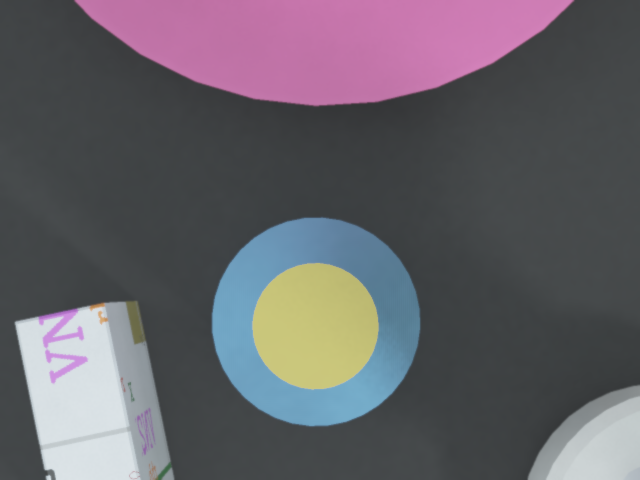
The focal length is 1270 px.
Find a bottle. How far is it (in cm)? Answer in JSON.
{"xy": [316, 321], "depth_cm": 30.1}
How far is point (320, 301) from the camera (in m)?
0.301
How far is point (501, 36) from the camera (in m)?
0.427
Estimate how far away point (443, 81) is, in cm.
42.5
